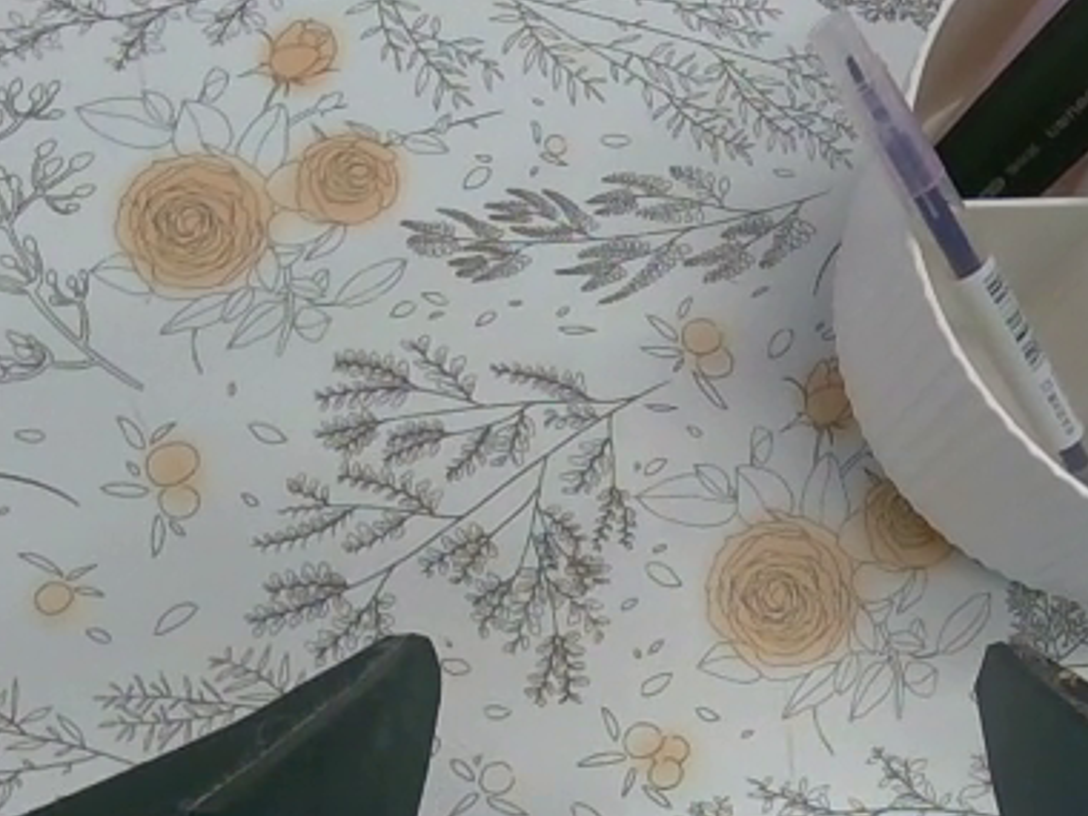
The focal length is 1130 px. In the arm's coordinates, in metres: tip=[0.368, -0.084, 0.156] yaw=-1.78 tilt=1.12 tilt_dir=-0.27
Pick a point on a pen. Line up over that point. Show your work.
Pen: at (954, 250)
Where the gripper would land: (644, 729)
Error right in the picture ≈ 0.050 m
Error up in the picture ≈ 0.082 m
Picture right, in the arm's axes = (cos(yaw), sin(yaw)) = (cos(-1.78), sin(-1.78)) = (-0.208, -0.978)
Picture up, in the arm's axes = (-sin(yaw), cos(yaw)) = (0.978, -0.208)
Move = error right * picture right + error up * picture up = 0.050 * (-0.208, -0.978) + 0.082 * (0.978, -0.208) = (0.070, -0.066) m
Target = tip + move = (0.368, -0.084) + (0.070, -0.066) = (0.438, -0.150) m
Length of the move = sqrt(0.070^2 + (-0.066)^2) = 0.096 m
Lined up already (within 0.02 m)? 0.096 >= 0.02, so no
